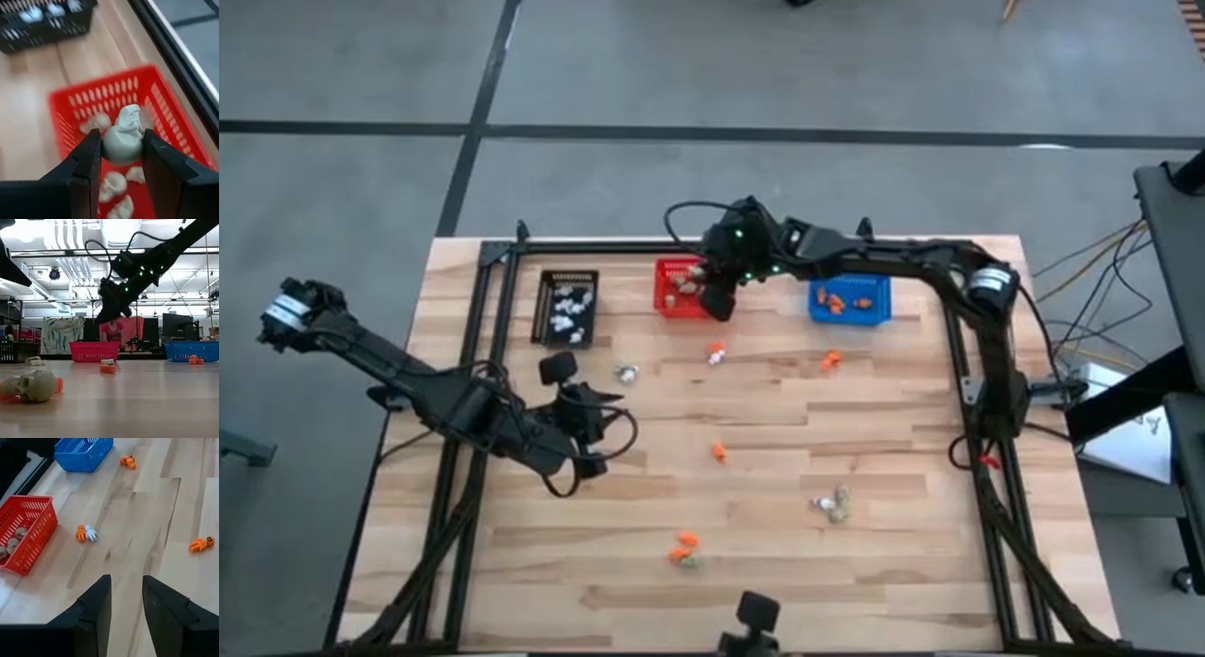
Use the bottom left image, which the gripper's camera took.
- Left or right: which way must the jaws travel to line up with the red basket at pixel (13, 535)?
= left
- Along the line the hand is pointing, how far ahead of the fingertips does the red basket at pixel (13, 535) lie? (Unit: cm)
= 29.1
